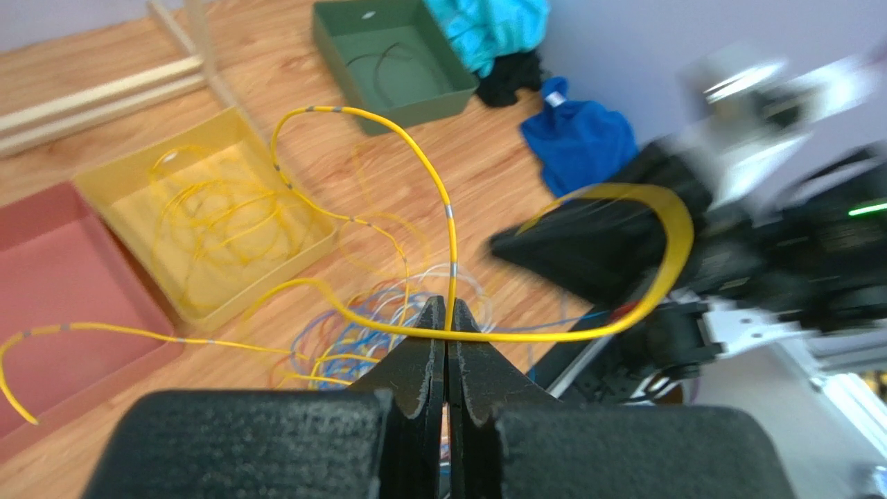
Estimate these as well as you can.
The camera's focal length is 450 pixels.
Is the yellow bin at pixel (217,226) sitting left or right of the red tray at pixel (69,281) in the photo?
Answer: right
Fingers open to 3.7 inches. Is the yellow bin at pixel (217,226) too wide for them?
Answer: yes
